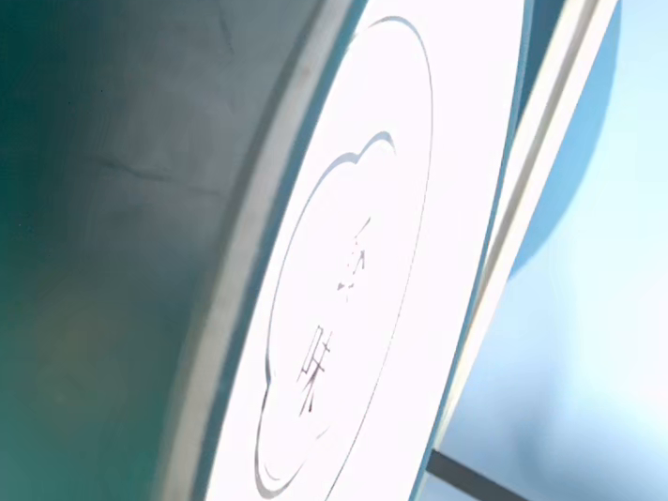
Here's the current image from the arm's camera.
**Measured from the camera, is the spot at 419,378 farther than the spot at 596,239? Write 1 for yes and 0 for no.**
0

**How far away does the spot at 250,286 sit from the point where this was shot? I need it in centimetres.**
~6.9 cm

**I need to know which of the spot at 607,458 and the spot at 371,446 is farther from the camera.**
The spot at 607,458

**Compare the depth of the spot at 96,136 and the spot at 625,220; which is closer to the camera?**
The spot at 96,136

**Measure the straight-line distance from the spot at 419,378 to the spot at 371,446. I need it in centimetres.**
~3.2 cm

